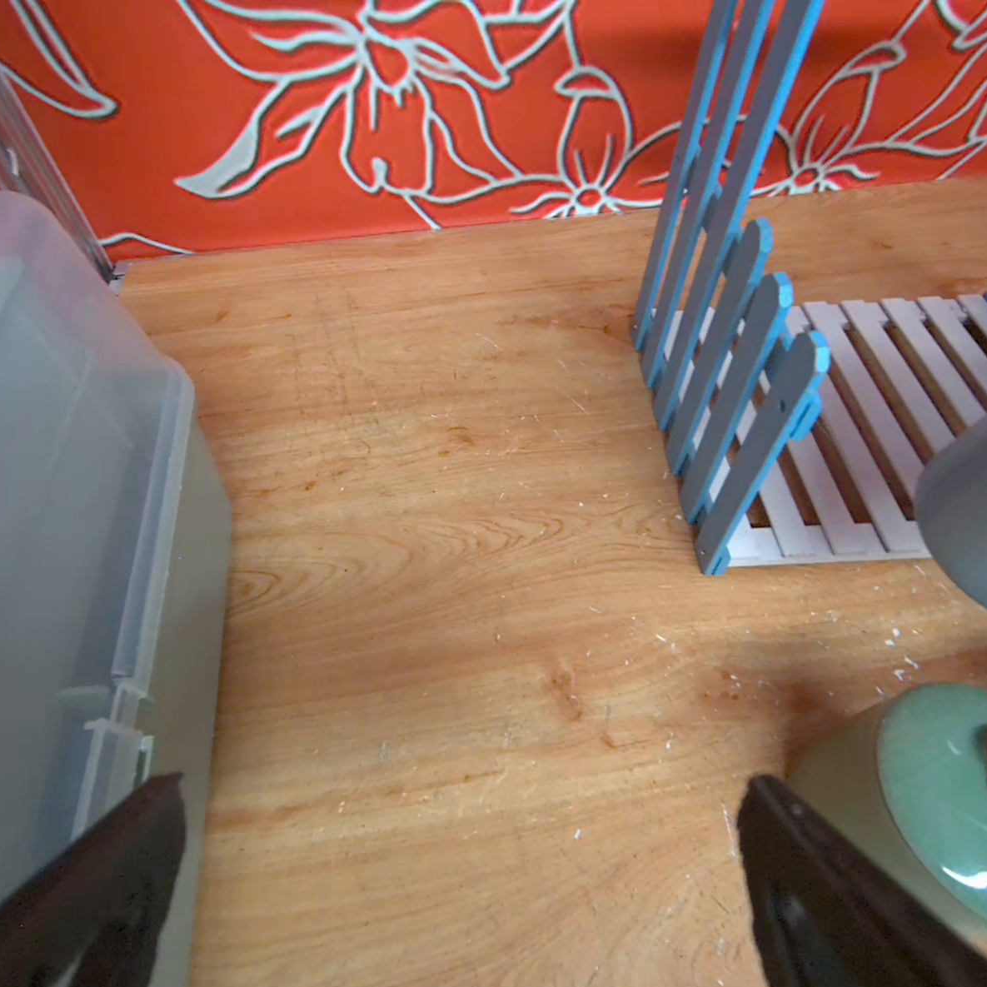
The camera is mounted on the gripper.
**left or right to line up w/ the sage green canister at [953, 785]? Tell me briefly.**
right

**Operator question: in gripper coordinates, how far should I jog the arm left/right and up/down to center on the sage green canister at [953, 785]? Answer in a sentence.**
It's 7.1 inches right and 3.7 inches down.

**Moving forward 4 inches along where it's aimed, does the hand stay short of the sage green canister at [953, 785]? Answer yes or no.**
no

